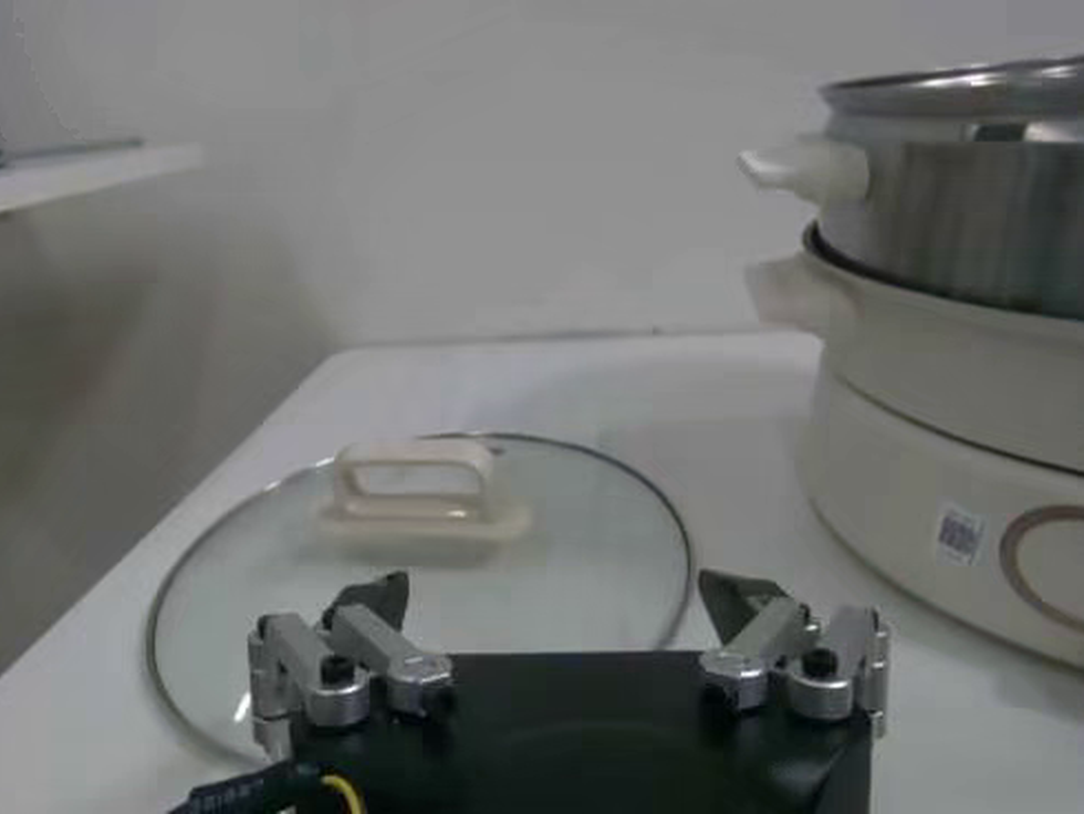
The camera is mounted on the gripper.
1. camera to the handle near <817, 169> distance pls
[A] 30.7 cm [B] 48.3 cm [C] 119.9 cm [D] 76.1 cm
[A] 30.7 cm
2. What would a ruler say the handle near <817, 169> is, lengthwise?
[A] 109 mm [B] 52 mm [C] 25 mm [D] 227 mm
[B] 52 mm
